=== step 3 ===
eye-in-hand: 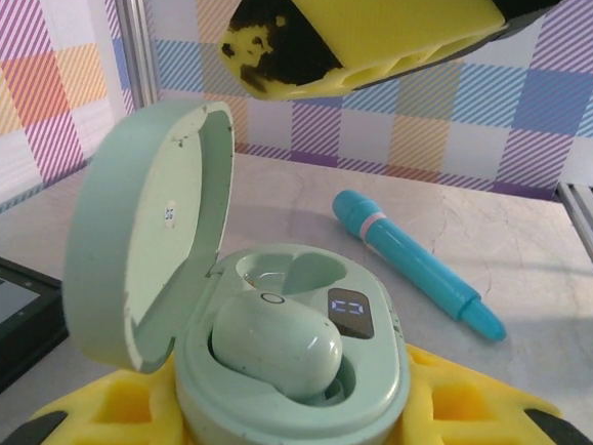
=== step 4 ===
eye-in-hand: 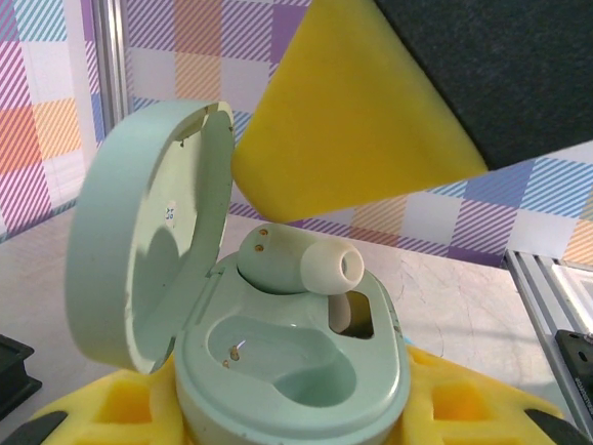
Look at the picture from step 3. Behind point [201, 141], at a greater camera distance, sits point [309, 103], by 0.609 m.
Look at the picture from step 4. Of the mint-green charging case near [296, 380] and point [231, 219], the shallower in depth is the mint-green charging case near [296, 380].
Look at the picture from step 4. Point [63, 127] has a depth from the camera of 0.658 m.
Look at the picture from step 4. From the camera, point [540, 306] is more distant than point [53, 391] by 0.195 m.
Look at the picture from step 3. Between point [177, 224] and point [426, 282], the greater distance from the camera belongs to point [426, 282].
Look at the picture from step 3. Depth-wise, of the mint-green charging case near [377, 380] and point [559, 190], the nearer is the mint-green charging case near [377, 380].
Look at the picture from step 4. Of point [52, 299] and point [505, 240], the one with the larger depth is point [505, 240].
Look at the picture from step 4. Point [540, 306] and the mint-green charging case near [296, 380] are 0.583 m apart.
